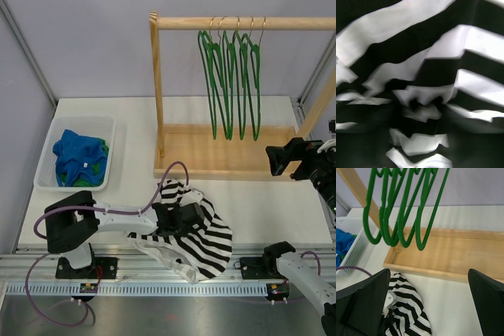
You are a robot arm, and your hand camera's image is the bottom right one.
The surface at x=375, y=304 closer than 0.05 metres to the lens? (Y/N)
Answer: N
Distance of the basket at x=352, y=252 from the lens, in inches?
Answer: 26.9 inches
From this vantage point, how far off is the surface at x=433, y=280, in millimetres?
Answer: 586 millimetres
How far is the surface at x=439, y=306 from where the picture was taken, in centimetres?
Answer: 52.3 centimetres
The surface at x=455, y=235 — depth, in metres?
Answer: 0.648 metres
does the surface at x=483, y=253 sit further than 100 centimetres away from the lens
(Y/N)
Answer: N
